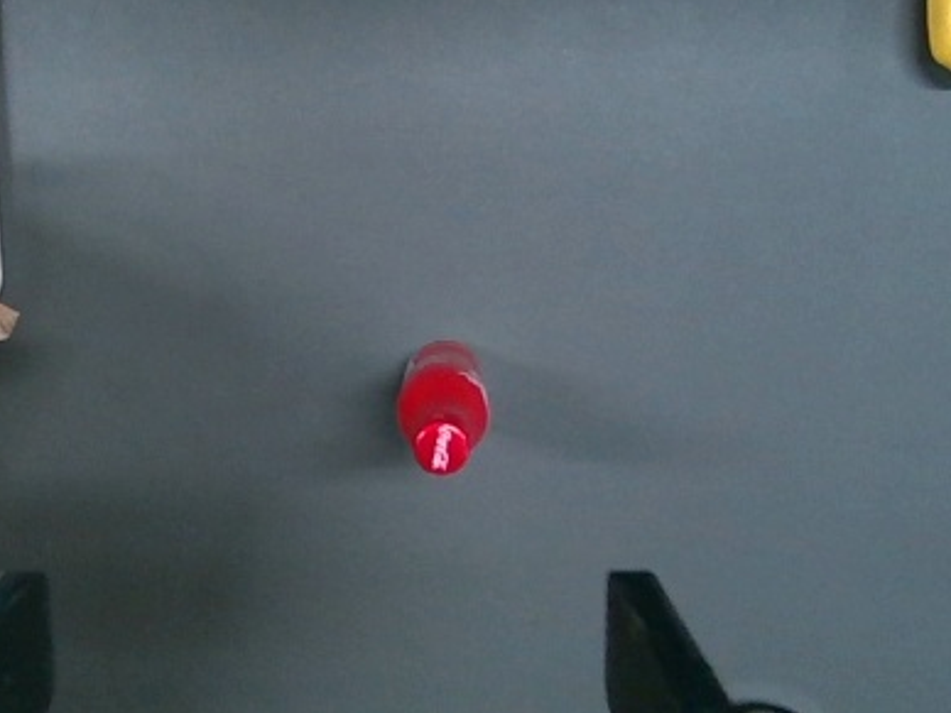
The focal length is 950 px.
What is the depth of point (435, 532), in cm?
65.0
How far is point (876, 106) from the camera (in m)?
0.613
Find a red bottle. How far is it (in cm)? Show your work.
Pixel: (444, 405)
Endpoints: (398, 407), (488, 407)
Size in pixels = 488 − 398 = 90 px
True size ≈ 4.9 cm
Depth = focal length × true size ÷ size in pixels = 950 × 4.9 ÷ 90 = 51.7 cm
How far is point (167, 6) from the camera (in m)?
0.636
